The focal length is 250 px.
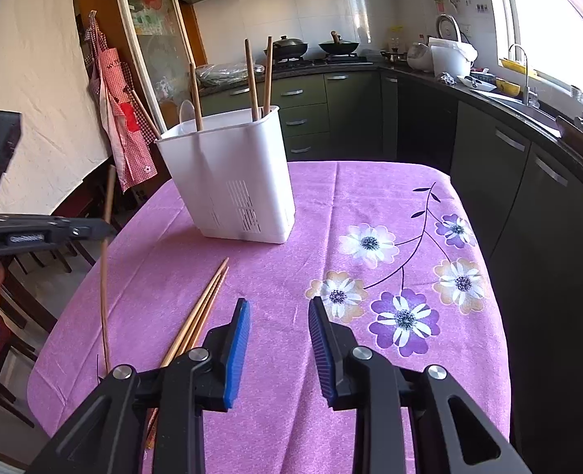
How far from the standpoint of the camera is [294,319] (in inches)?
9.42

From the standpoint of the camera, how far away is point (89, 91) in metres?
0.819

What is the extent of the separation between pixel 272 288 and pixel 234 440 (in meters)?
0.163

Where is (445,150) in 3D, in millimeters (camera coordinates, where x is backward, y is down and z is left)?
(-943, -390, -697)

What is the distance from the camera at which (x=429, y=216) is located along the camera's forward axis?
31.9cm

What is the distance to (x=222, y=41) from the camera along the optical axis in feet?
5.269

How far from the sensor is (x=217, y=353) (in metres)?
0.081

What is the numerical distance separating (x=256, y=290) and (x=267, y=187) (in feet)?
0.365

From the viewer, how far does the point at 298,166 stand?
47.4 cm

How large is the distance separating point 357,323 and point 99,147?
139.3cm

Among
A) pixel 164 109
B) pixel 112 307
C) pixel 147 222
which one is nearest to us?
pixel 112 307

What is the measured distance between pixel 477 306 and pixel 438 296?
49 mm

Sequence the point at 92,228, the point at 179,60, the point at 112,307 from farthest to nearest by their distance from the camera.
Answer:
the point at 179,60, the point at 112,307, the point at 92,228

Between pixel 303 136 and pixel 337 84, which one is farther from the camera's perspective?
pixel 303 136

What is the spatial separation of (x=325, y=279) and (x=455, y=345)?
0.155 m

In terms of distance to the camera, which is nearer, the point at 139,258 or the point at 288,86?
the point at 139,258

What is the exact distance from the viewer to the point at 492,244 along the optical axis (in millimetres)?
711

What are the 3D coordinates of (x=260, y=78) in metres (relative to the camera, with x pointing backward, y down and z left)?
(-1.431, -1.049, 0.191)

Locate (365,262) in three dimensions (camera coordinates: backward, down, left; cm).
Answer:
(-27.8, 2.9, -8.4)

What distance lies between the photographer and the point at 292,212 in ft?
1.075

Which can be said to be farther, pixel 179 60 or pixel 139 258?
pixel 179 60

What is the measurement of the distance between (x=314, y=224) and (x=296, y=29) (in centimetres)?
210.2

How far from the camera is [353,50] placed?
1498 mm
